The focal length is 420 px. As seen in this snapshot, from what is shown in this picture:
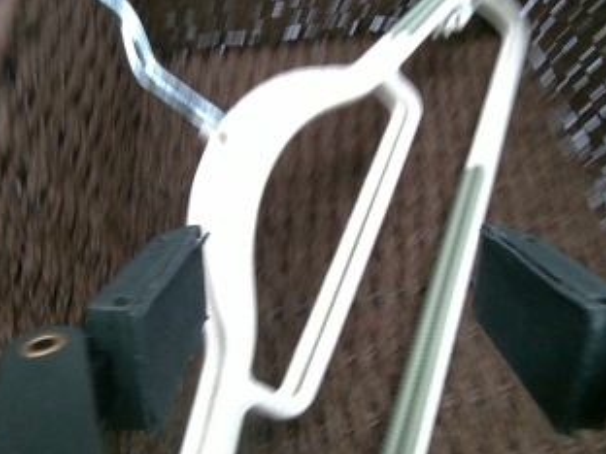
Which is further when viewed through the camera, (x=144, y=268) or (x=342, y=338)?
(x=342, y=338)

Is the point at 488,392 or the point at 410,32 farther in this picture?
the point at 410,32

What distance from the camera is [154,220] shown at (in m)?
0.22

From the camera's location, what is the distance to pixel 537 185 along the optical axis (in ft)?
0.77

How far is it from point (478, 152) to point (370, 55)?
0.292 feet

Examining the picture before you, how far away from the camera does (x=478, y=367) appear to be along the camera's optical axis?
0.19 m

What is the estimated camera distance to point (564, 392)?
0.238 feet

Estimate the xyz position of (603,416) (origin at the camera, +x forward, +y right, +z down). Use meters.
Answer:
(0.071, 0.050, 0.032)

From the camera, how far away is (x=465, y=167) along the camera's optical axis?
0.788ft

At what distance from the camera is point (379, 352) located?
0.20 metres

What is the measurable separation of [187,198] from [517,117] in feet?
0.67

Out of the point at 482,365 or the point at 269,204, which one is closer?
the point at 482,365

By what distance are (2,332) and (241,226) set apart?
7.4 centimetres

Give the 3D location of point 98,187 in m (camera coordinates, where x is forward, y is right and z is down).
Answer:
(0.175, -0.086, -0.017)

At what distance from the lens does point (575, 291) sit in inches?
2.84

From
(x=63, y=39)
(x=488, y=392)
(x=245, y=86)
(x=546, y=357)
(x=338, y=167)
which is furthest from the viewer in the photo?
(x=245, y=86)

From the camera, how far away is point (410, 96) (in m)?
0.20

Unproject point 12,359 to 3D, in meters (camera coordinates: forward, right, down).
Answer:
(0.059, -0.042, 0.019)

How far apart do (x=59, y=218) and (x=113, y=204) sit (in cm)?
5.6

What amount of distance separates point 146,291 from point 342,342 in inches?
5.59

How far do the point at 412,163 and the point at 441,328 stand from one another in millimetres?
95

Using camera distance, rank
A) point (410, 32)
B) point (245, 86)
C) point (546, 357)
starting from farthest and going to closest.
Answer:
point (245, 86)
point (410, 32)
point (546, 357)

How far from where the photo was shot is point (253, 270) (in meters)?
0.21
